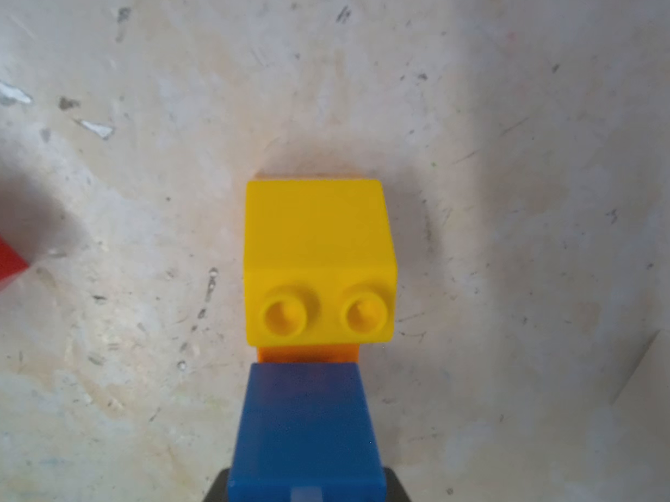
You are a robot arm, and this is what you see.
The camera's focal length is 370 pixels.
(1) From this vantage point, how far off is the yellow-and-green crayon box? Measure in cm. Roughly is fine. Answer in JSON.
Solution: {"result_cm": null}
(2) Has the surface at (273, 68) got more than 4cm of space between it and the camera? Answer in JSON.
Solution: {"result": true}
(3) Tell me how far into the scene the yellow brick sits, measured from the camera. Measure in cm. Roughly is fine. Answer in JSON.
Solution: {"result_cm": 8}
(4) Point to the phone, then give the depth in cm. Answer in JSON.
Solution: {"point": null, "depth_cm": null}
